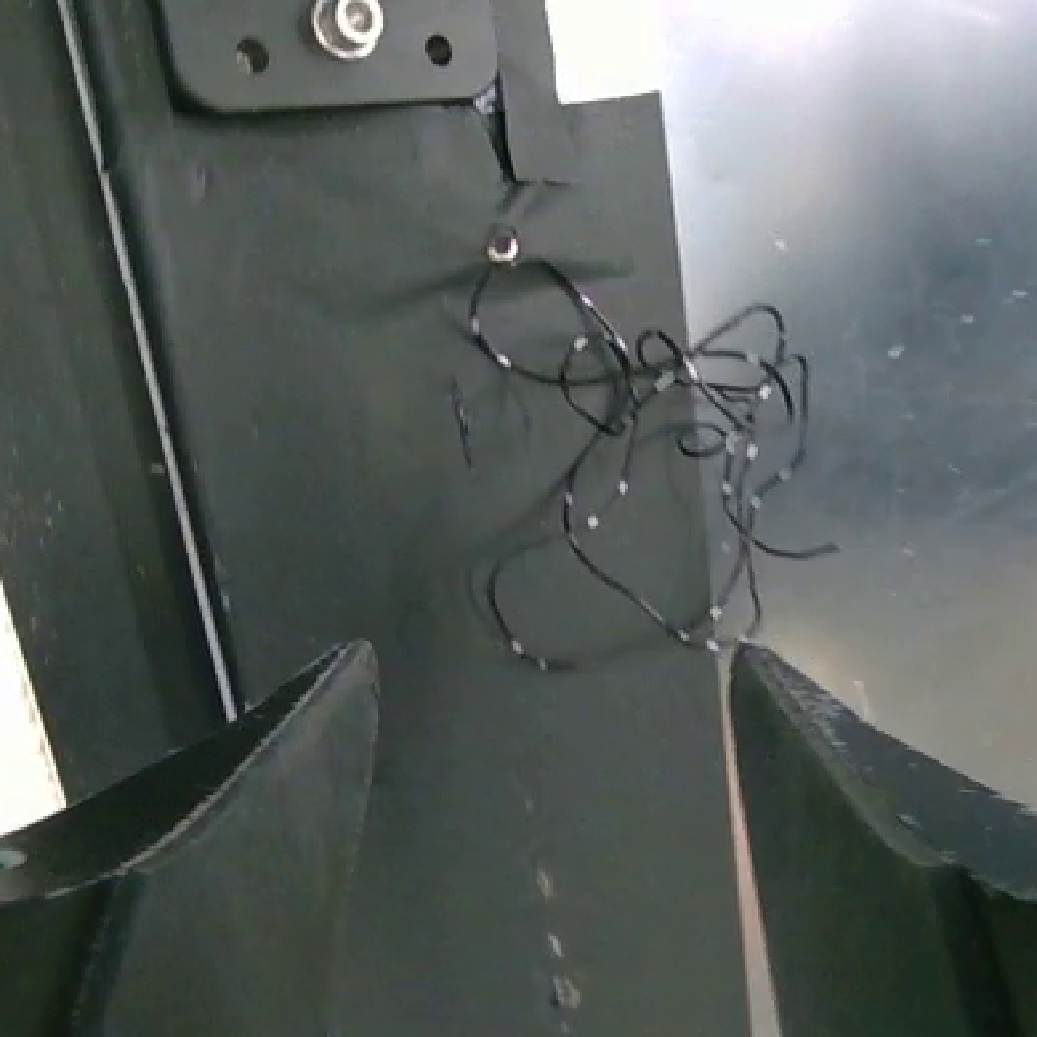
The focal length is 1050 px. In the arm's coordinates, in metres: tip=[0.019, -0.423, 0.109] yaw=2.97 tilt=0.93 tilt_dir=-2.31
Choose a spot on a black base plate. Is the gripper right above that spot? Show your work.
Black base plate: pixel (373, 535)
Going straight down, the gripper lands at: (312, 582)
Offset right in the image ≈ 0.014 m
Offset up in the image ≈ 0.008 m
Image right, in the arm's axes = (cos(yaw), sin(yaw)) = (cos(2.97), sin(2.97)) = (-0.985, 0.171)
Image up, in the arm's axes = (-sin(yaw), cos(yaw)) = (-0.171, -0.985)
Move = offset right × image right + offset up × image up = 0.014 × (-0.985, 0.171) + 0.008 × (-0.171, -0.985) = (-0.015, -0.005) m
New position = tip + move = (0.019, -0.423) + (-0.015, -0.005) = (0.004, -0.428) m
Length of the move = √((-0.015)² + (-0.005)²) = 0.016 m
Lined up (within 0.02 m)? 0.016 < 0.02, so yes
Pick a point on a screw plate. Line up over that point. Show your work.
Screw plate: pixel (304, 70)
Going straight down, the gripper lands at: (312, 582)
Offset right in the image ≈ -0.001 m
Offset up in the image ≈ 0.100 m
Image right, in the arm's axes = (cos(yaw), sin(yaw)) = (cos(2.97), sin(2.97)) = (-0.985, 0.171)
Image up, in the arm's axes = (-sin(yaw), cos(yaw)) = (-0.171, -0.985)
Move = offset right × image right + offset up × image up = -0.001 × (-0.985, 0.171) + 0.100 × (-0.171, -0.985) = (-0.016, -0.099) m
New position = tip + move = (0.019, -0.423) + (-0.016, -0.099) = (0.003, -0.522) m
Length of the move = √((-0.016)² + (-0.099)²) = 0.100 m
Lined up before moving (within 0.02 m)? 0.100 ≥ 0.02, so no
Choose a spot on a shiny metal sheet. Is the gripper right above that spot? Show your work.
Shiny metal sheet: pixel (982, 373)
Going straight down, the gripper lands at: (312, 582)
Offset right in the image ≈ 0.227 m
Offset up in the image ≈ 0.045 m
Image right, in the arm's axes = (cos(yaw), sin(yaw)) = (cos(2.97), sin(2.97)) = (-0.985, 0.171)
Image up, in the arm's axes = (-sin(yaw), cos(yaw)) = (-0.171, -0.985)
Move = offset right × image right + offset up × image up = 0.227 × (-0.985, 0.171) + 0.045 × (-0.171, -0.985) = (-0.231, -0.006) m
New position = tip + move = (0.019, -0.423) + (-0.231, -0.006) = (-0.212, -0.429) m
Length of the move = √((-0.231)² + (-0.006)²) = 0.231 m
Lined up (within 0.02 m)? 0.231 ≥ 0.02, so no
